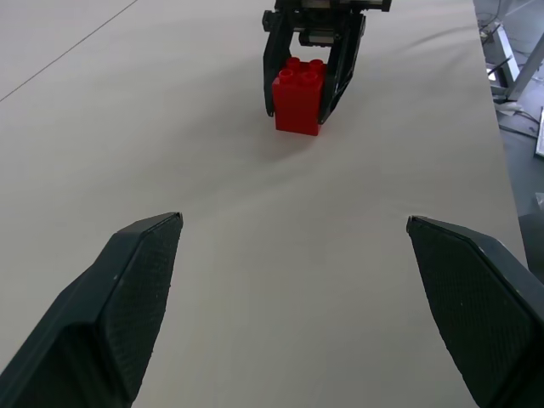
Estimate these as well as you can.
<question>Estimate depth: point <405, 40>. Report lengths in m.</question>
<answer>0.333 metres.</answer>
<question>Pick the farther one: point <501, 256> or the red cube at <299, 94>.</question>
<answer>The red cube at <299, 94>.</answer>
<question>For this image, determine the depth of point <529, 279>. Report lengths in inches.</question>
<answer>2.5 inches, roughly.</answer>
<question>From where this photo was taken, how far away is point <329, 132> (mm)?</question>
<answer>241 millimetres.</answer>
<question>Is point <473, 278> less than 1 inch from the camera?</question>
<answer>no</answer>
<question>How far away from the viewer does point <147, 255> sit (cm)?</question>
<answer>Maybe 7.4 centimetres.</answer>
